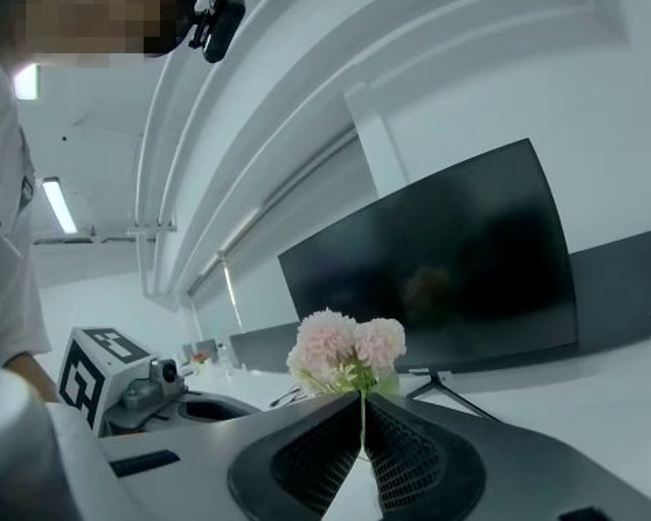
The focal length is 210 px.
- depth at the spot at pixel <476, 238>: 27 cm
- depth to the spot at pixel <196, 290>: 276 cm
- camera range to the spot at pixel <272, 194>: 128 cm
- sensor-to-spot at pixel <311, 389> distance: 18 cm
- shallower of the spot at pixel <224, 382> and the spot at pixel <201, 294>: the spot at pixel <224, 382>
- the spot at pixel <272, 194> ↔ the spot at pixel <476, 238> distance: 121 cm
